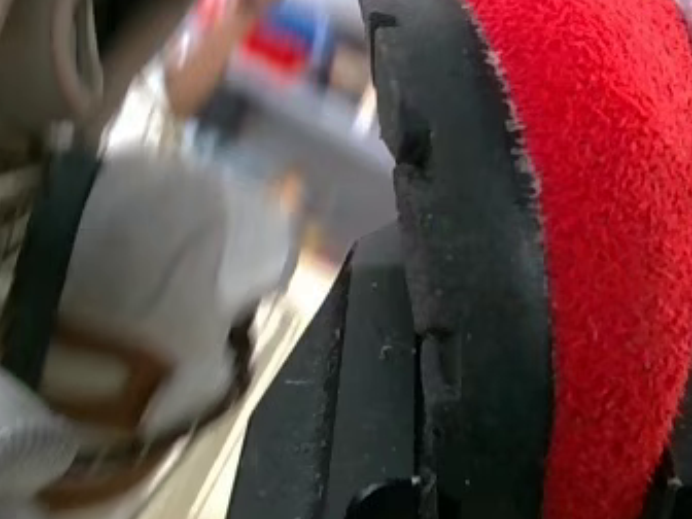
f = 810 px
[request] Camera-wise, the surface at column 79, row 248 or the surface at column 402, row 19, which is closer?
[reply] surface at column 402, row 19
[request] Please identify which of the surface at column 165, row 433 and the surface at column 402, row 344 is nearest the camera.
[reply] surface at column 402, row 344
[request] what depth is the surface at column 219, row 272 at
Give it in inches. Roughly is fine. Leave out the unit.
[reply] 9
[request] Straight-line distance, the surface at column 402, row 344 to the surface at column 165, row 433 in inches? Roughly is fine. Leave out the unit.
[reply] 7
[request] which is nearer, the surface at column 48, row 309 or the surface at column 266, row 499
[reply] surface at column 266, row 499
